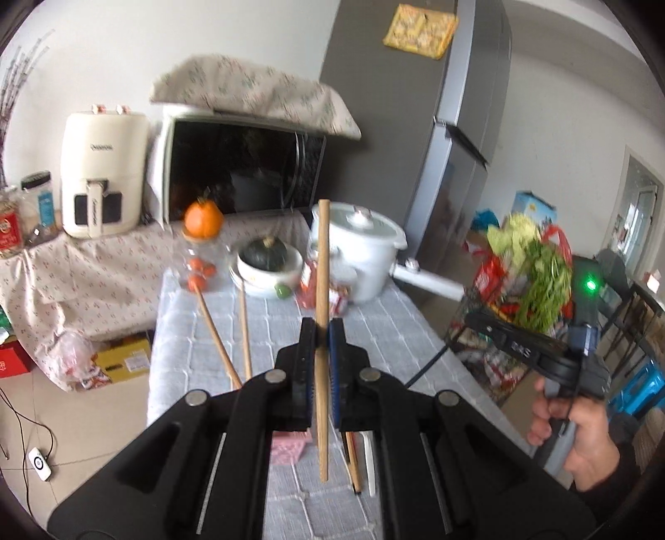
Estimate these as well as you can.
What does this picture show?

A black gripper holds a wooden stick upright over a cloth-covered table in a home kitchen or dining area, with appliances and food in the background.

When you look at this photo, can you tell me which of the two, the grey quilted tablecloth at <390, 329> or the wooden chopstick at <322, 290>, is positioned farther away from the camera that took it?

grey quilted tablecloth

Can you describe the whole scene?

A black two-jaw gripper holds a wooden stick above a table covered with a grey cloth, where more sticks, a white lidded pot and some produce can be seen. Behind the table are a white appliance, a microwave with a floral cover and a tall grey refrigerator. On the right, a hand holds another black device with a glowing green light, near a pile of leafy vegetables.

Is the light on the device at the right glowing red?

No, it is glowing green.

Which is the more faraway one, point <491, 239> or the pink basket at <287, 447>?

point <491, 239>

